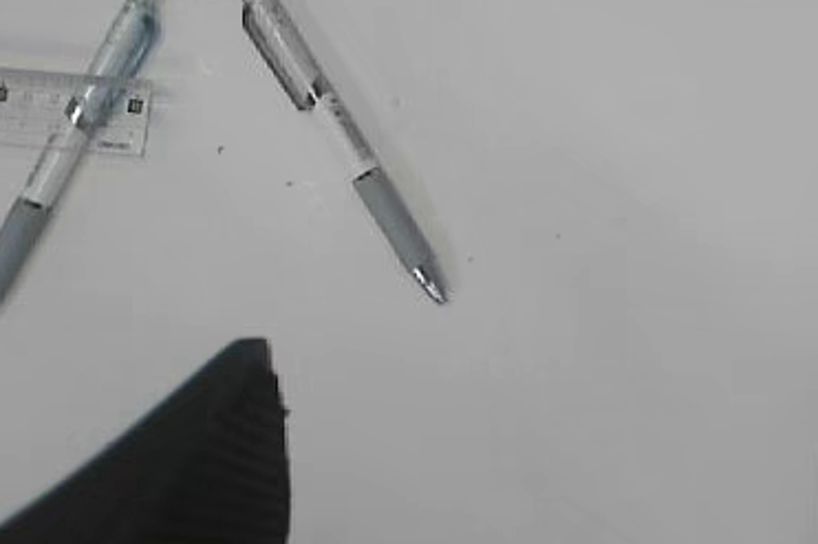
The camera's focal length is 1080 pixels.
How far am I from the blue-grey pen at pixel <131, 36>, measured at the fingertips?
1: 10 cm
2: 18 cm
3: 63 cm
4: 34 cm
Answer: 4
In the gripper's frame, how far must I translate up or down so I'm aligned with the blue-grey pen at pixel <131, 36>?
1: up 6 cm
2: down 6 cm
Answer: 2
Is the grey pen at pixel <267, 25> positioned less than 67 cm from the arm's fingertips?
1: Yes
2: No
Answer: 1
